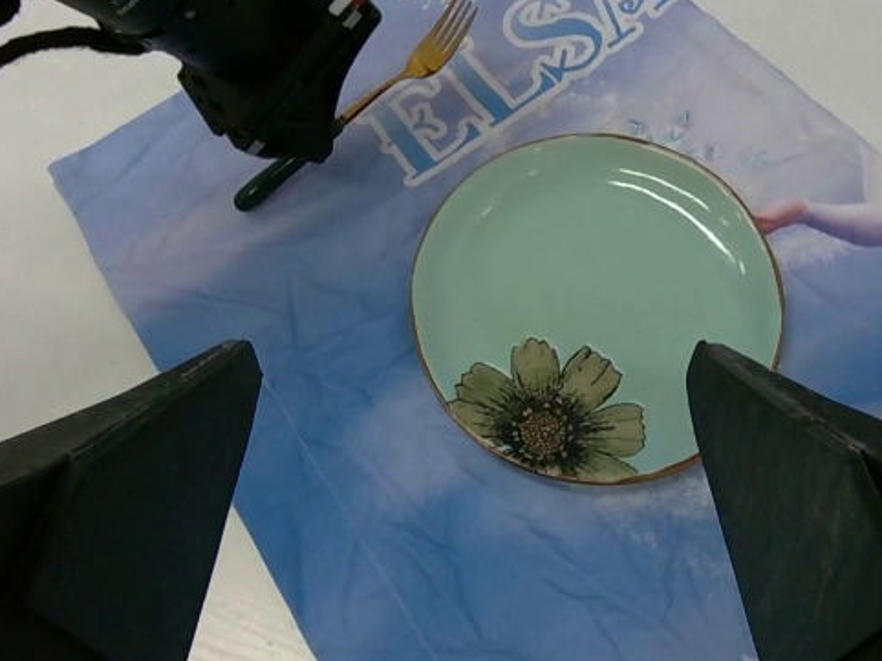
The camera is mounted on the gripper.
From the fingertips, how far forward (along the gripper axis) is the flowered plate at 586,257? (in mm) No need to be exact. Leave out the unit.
186
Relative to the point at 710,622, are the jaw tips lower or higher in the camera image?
higher
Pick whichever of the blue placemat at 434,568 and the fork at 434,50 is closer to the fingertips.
blue placemat
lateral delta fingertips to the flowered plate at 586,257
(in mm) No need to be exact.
right 66
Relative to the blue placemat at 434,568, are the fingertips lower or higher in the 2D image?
higher
